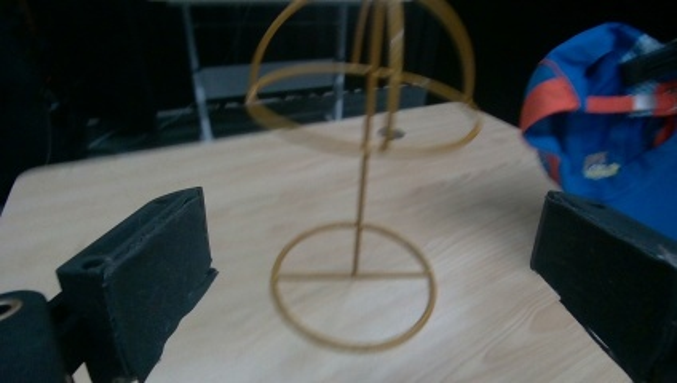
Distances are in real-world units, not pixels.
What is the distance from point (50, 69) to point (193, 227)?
200.8 centimetres

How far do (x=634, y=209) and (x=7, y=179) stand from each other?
1665 millimetres

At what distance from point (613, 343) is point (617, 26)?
1.232 feet

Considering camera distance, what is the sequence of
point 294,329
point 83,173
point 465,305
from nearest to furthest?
point 294,329, point 465,305, point 83,173

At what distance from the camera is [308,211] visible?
429 millimetres

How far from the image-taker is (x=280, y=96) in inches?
91.29

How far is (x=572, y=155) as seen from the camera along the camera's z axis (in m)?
0.350

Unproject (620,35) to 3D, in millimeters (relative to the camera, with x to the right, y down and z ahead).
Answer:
(264, -146, 322)

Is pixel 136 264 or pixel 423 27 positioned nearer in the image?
pixel 136 264

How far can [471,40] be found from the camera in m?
1.539

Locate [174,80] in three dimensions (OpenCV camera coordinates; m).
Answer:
(-0.826, -0.562, 1.739)

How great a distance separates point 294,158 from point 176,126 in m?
1.629

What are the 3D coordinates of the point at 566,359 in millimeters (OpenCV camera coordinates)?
(186, 138, 282)

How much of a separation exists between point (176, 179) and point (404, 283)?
0.336 meters

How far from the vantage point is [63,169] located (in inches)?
19.01

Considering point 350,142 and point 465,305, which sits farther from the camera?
point 350,142

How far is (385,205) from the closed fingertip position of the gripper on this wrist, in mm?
340

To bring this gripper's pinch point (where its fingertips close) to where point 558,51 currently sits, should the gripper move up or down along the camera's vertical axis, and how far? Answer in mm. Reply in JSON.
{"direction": "up", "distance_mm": 140}

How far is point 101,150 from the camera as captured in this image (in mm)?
1699

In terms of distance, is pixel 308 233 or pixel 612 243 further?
pixel 308 233

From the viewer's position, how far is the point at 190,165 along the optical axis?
1.671 feet

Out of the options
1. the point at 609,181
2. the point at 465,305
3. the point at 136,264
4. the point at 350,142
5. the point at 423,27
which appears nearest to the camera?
the point at 136,264

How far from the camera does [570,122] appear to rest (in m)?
0.339

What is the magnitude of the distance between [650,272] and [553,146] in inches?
12.80

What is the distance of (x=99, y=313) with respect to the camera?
57 millimetres

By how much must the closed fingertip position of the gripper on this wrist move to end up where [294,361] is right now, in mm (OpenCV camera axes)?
(-44, 125, 157)

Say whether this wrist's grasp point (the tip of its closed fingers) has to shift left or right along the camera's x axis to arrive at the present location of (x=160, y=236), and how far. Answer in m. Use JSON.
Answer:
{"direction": "left", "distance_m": 0.046}
